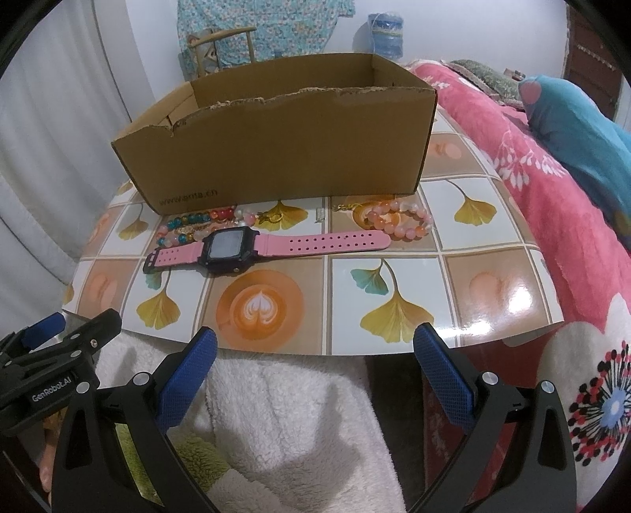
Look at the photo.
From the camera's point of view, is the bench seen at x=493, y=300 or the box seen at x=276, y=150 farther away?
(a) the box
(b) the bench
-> a
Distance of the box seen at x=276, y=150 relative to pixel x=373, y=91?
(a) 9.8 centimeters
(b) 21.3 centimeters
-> a
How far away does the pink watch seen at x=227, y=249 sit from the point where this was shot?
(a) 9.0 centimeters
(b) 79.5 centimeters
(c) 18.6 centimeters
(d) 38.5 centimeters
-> c
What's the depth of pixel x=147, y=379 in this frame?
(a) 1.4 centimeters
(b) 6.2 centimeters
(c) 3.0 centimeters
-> b
